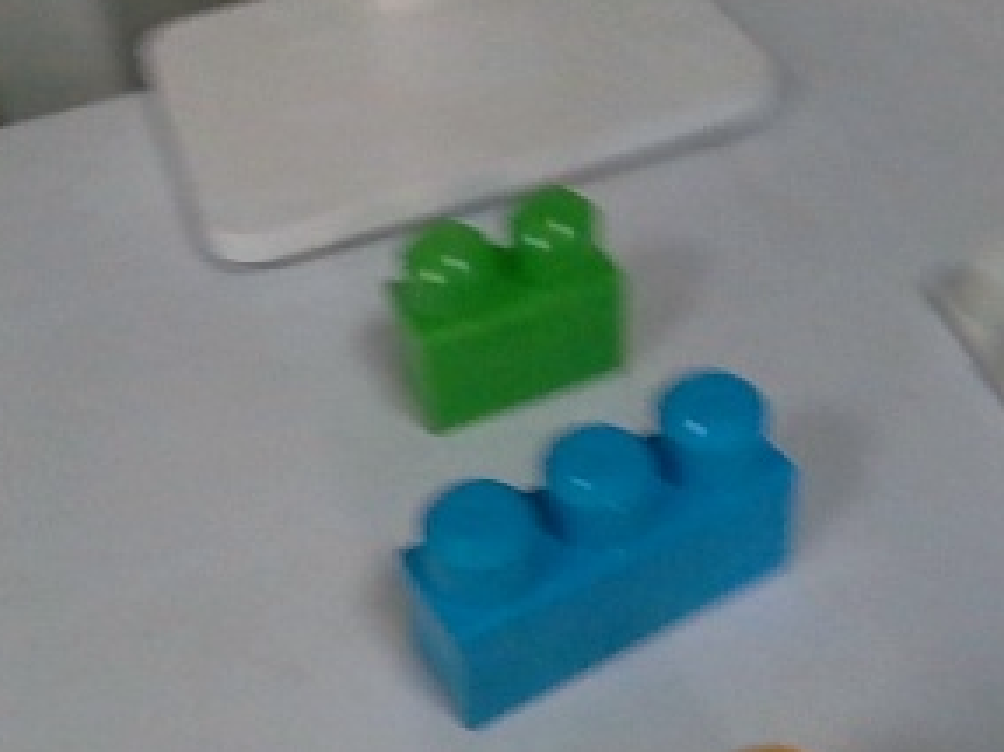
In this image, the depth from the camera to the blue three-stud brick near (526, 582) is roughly 0.314 meters.
